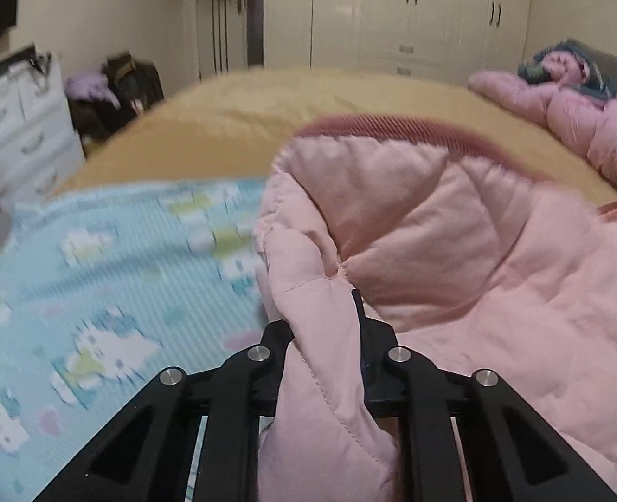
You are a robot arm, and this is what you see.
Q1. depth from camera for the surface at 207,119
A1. Roughly 24.5 inches from the viewpoint.

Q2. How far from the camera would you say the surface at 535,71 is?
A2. Somewhere near 32.8 inches.

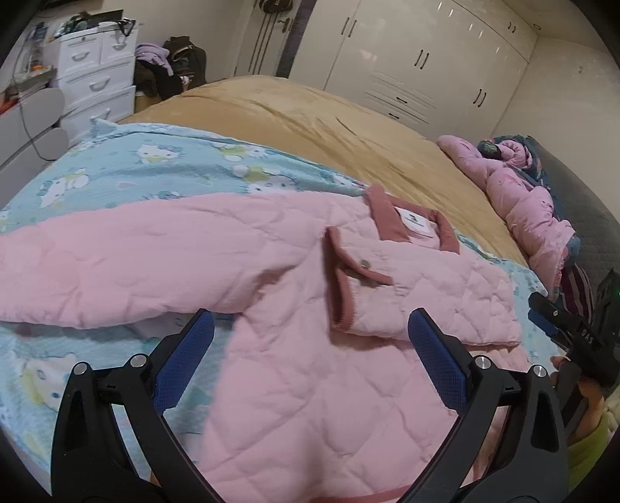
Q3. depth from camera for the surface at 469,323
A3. Roughly 10.7 inches from the viewpoint.

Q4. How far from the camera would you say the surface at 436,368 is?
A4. Somewhere near 3.1 inches.

